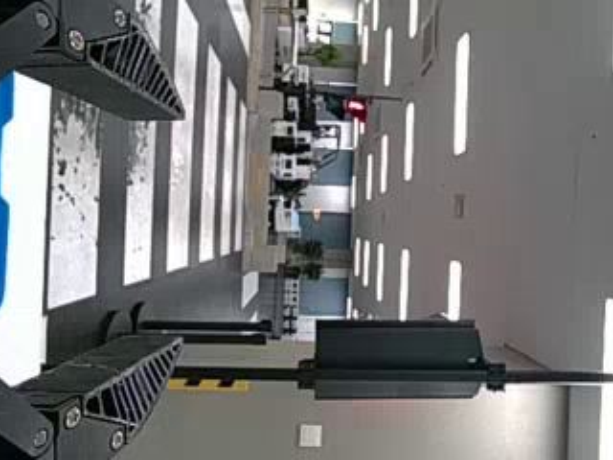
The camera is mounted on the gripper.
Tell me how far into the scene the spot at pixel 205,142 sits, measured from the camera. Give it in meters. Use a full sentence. The distance from the camera to the spot at pixel 205,142 is 4.09 m.
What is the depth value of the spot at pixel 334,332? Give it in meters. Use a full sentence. The distance from the camera to the spot at pixel 334,332 comes out to 1.72 m.
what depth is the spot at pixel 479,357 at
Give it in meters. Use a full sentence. The camera is separated from the spot at pixel 479,357 by 1.65 m.
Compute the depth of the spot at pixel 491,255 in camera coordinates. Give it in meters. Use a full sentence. The spot at pixel 491,255 sits 3.37 m from the camera.
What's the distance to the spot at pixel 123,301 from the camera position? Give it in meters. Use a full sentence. The photo places the spot at pixel 123,301 at a depth of 2.50 m.
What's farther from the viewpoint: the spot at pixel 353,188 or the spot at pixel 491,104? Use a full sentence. Of the pair the spot at pixel 353,188 and the spot at pixel 491,104, the one farther out is the spot at pixel 353,188.
